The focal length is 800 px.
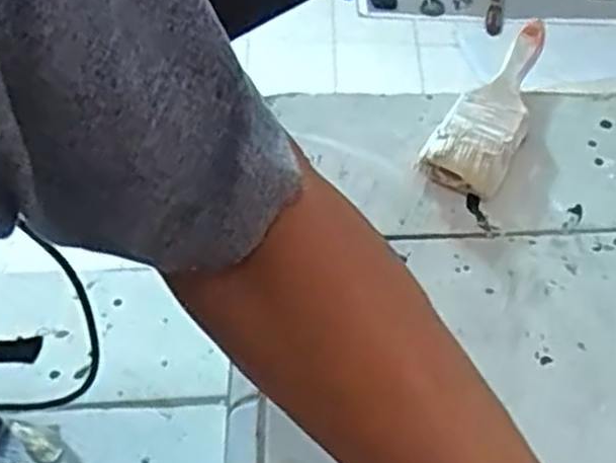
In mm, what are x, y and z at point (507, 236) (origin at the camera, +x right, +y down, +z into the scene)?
(120, 3, 468)

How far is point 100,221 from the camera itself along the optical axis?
0.332 meters

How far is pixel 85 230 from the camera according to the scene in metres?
0.340

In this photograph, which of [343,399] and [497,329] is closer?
[343,399]

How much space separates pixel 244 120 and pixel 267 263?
0.062 meters

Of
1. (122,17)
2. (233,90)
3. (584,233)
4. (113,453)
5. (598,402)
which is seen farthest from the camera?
(113,453)

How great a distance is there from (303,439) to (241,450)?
37 millimetres

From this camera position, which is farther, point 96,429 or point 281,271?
point 96,429

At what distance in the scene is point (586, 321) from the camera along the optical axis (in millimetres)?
428

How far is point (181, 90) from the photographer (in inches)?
11.50

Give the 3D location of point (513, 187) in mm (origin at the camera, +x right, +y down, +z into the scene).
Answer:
(129, -27, 488)

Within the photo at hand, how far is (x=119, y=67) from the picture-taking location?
0.269m

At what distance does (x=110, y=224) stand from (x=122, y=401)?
0.330m

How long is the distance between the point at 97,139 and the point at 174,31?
45 millimetres

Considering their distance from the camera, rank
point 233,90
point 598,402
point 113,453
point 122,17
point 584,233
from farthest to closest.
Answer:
1. point 113,453
2. point 584,233
3. point 598,402
4. point 233,90
5. point 122,17

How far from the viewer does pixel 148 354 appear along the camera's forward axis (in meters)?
0.655

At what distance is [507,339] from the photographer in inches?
16.81

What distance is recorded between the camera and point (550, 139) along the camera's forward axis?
0.519 meters

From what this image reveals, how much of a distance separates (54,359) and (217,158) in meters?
0.398

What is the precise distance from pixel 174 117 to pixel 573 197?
28.5cm

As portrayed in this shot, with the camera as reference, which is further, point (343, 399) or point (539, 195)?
point (539, 195)

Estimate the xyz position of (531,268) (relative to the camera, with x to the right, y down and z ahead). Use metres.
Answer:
(0.131, 0.022, 0.454)

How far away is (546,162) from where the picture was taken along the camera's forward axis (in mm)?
505
